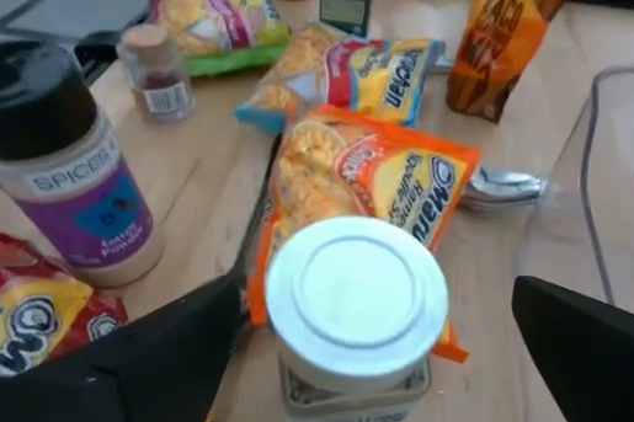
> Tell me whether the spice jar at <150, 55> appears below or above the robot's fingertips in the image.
above
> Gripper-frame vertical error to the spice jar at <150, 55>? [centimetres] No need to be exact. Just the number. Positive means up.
7
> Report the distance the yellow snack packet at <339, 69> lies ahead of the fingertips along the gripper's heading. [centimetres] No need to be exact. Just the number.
19
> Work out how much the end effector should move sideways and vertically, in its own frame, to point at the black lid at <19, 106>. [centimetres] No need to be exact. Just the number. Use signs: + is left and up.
11, 5
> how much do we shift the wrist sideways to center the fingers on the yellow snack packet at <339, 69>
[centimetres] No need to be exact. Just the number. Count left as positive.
1
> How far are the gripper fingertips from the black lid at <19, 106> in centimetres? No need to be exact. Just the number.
13
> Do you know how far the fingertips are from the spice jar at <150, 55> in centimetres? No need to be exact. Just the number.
24
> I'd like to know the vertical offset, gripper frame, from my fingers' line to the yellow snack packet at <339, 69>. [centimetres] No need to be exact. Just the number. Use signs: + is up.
6
